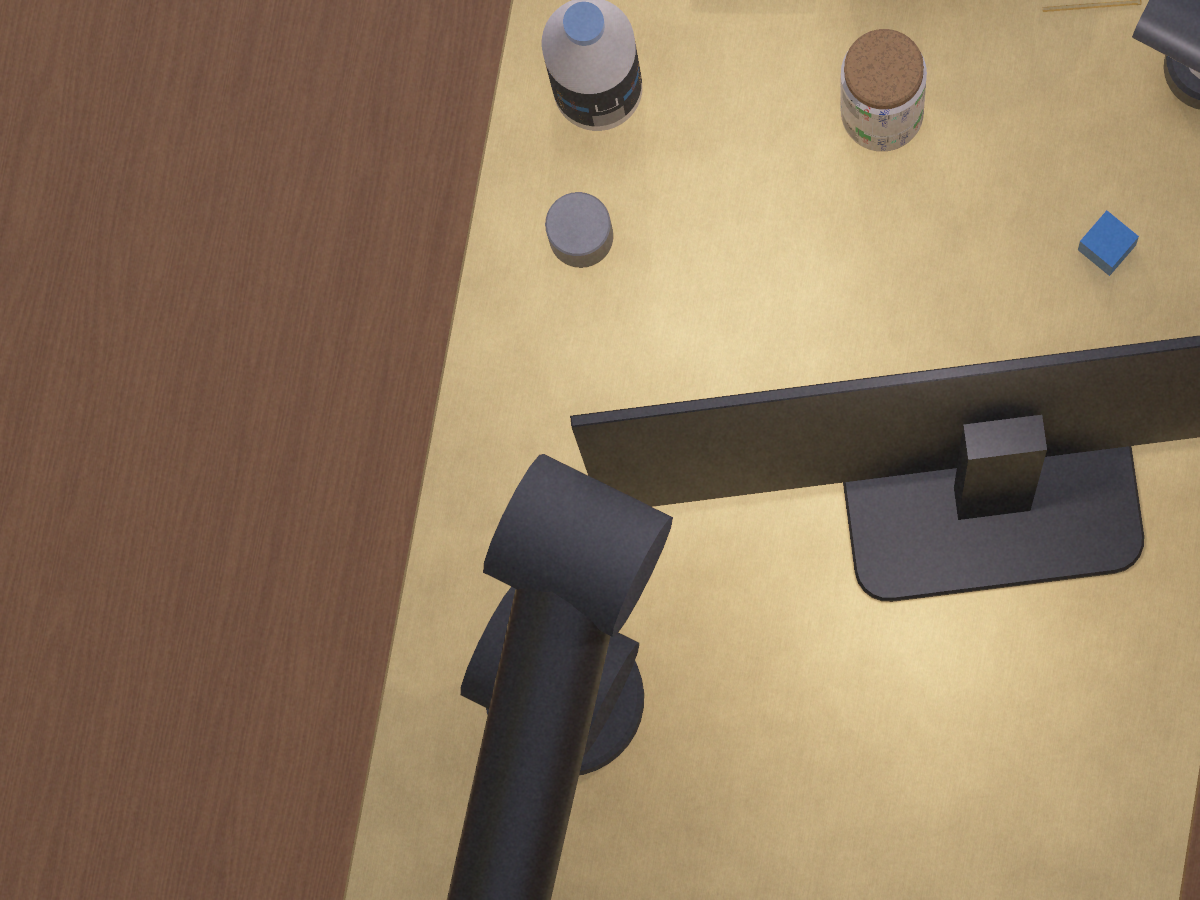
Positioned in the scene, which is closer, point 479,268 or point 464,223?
point 479,268

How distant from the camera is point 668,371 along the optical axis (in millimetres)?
3326

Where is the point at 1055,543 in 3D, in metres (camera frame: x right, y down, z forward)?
(0.344, 0.071, 3.276)

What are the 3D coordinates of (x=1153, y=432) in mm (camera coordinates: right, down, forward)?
(403, -13, 3158)

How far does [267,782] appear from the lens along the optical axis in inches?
164.71

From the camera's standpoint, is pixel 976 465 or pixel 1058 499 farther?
pixel 1058 499

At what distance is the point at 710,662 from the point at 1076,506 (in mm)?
301

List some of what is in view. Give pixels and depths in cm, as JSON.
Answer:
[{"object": "hex key", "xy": [1091, 5], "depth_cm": 335.3}, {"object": "monitor", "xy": [933, 461], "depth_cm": 316.8}]

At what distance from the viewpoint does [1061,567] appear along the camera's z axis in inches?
128.86

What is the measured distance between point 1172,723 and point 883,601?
0.771ft

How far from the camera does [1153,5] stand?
2835 mm

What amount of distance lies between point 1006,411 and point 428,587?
20.87 inches

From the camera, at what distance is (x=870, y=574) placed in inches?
129.13

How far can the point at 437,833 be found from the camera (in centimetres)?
327.4

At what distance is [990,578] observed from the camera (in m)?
3.274

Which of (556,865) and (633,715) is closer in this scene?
(556,865)

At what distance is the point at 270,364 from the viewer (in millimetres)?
4254

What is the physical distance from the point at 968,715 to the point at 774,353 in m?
0.314
